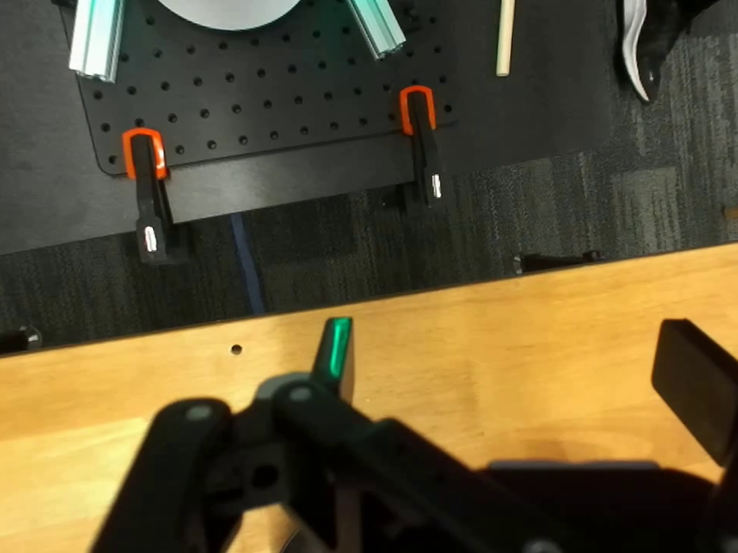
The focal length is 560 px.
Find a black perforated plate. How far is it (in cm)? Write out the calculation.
Pixel: (279, 87)
Edges: (81, 93), (445, 39)
Size in pixels = sqrt((445 - 81)^2 + (93 - 39)^2) = 368 px
True size ≈ 30.3 cm
Distance = focal length * true size / size in pixels = 560 * 30.3 / 368 = 46.1 cm
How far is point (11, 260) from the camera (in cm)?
129.1
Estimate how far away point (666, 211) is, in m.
1.59
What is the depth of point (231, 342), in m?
0.48
